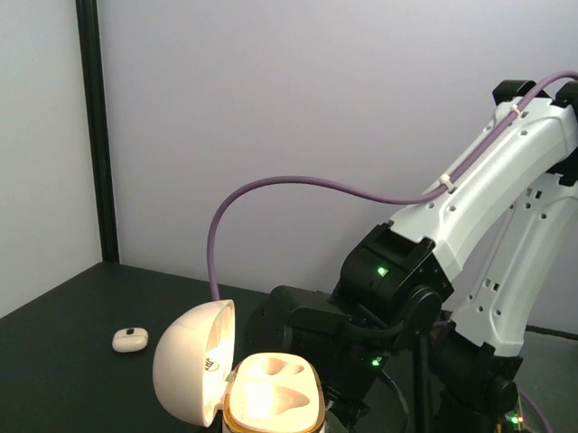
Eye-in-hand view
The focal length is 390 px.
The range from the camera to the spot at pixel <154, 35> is 78 cm.
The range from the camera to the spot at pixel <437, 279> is 32 cm.
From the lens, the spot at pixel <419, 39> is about 66 cm away.
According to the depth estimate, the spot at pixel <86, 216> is 89 cm from the camera.
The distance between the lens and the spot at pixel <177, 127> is 83 cm.
